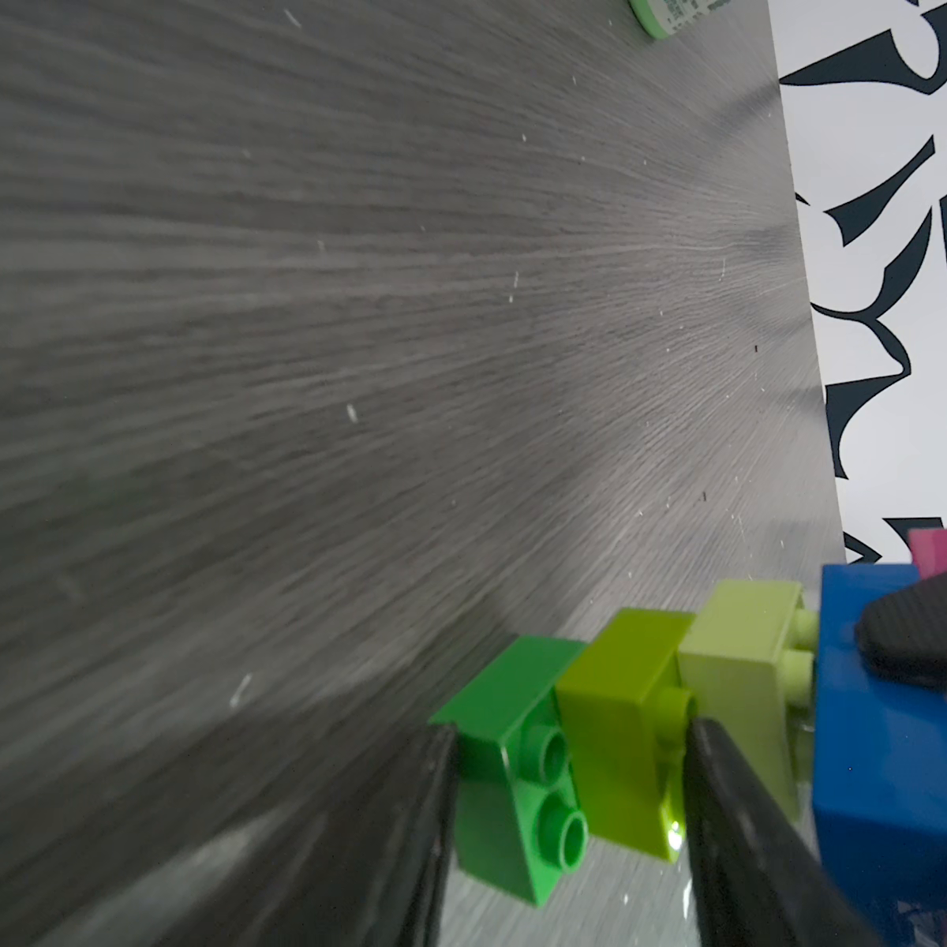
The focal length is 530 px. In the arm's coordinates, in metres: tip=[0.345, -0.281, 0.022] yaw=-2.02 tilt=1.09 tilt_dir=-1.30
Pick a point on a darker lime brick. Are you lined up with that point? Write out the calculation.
Darker lime brick: pixel (623, 739)
Where the gripper would land if lowered vertically: (552, 756)
Offset right in the picture ≈ -0.005 m (measured parallel to the ground, though from here the point appears right of the landing spot)
Offset up in the picture ≈ 0.008 m
Picture right, in the arm's axes = (cos(yaw), sin(yaw)) = (cos(-2.02), sin(-2.02)) = (-0.434, -0.901)
Picture up, in the arm's axes = (-sin(yaw), cos(yaw)) = (0.901, -0.434)
Move = offset right × picture right + offset up × picture up = -0.005 × (-0.434, -0.901) + 0.008 × (0.901, -0.434) = (0.009, 0.001) m
Target = tip + move = (0.345, -0.281) + (0.009, 0.001) = (0.354, -0.280) m
Length of the move = √(0.009² + 0.001²) = 0.009 m
Lined up (within 0.02 m)? 0.009 < 0.02, so yes
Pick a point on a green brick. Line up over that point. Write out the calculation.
Green brick: pixel (516, 787)
Where the gripper would land if lowered vertically: (552, 756)
Offset right in the picture ≈ -0.015 m
Offset up in the picture ≈ 0.002 m
Picture right, in the arm's axes = (cos(yaw), sin(yaw)) = (cos(-2.02), sin(-2.02)) = (-0.434, -0.901)
Picture up, in the arm's axes = (-sin(yaw), cos(yaw)) = (0.901, -0.434)
Move = offset right × picture right + offset up × picture up = -0.015 × (-0.434, -0.901) + 0.002 × (0.901, -0.434) = (0.008, 0.013) m
Target = tip + move = (0.345, -0.281) + (0.008, 0.013) = (0.353, -0.268) m
Length of the move = √(0.008² + 0.013²) = 0.015 m
Lined up to begin with (within 0.02 m)? 0.015 < 0.02, so yes
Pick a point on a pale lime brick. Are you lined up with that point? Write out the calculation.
Pale lime brick: pixel (745, 656)
Where the gripper would land if lowered vertically: (552, 756)
Offset right in the picture ≈ 0.007 m
Offset up in the picture ≈ 0.019 m
Picture right, in the arm's axes = (cos(yaw), sin(yaw)) = (cos(-2.02), sin(-2.02)) = (-0.434, -0.901)
Picture up, in the arm's axes = (-sin(yaw), cos(yaw)) = (0.901, -0.434)
Move = offset right × picture right + offset up × picture up = 0.007 × (-0.434, -0.901) + 0.019 × (0.901, -0.434) = (0.014, -0.015) m
Target = tip + move = (0.345, -0.281) + (0.014, -0.015) = (0.359, -0.296) m
Length of the move = √(0.014² + (-0.015)²) = 0.021 m
Lined up (within 0.02 m)? 0.021 ≥ 0.02, so no
